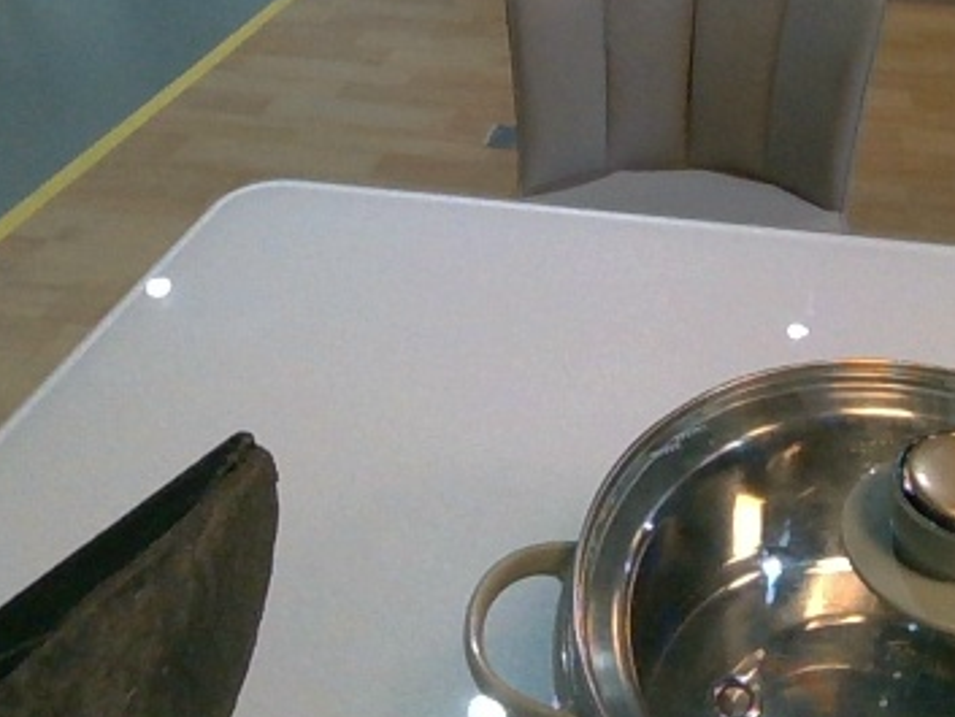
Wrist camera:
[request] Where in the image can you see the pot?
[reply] (564,710)
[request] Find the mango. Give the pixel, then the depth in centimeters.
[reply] Not visible
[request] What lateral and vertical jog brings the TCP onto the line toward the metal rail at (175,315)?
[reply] Not visible
